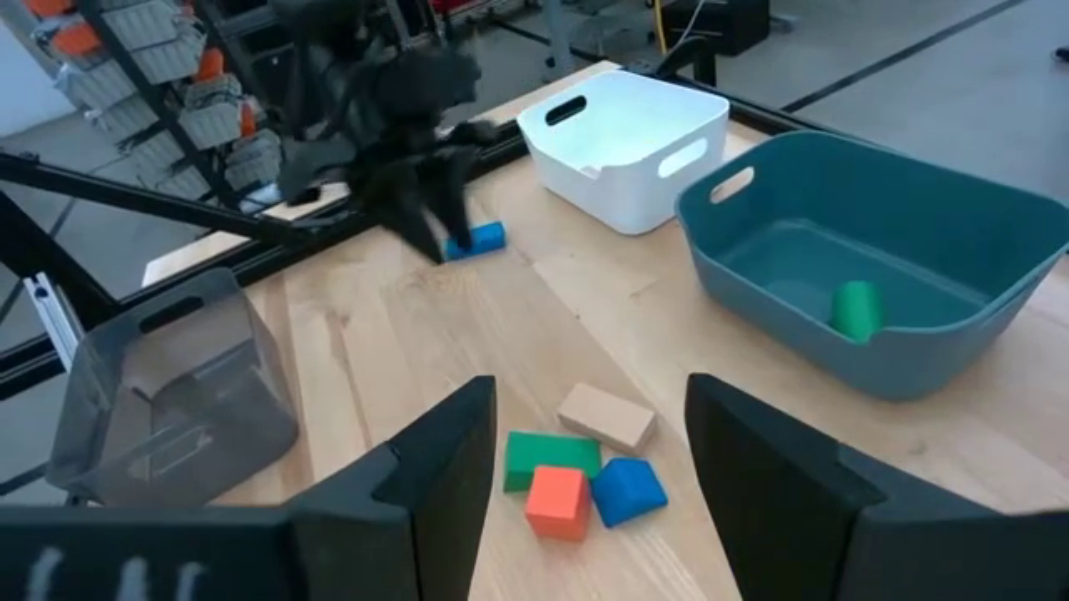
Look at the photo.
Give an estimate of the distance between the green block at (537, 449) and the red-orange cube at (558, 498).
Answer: approx. 45 mm
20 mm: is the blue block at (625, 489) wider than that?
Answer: yes
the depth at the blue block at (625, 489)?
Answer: approx. 307 mm
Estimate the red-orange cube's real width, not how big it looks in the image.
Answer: approx. 34 mm
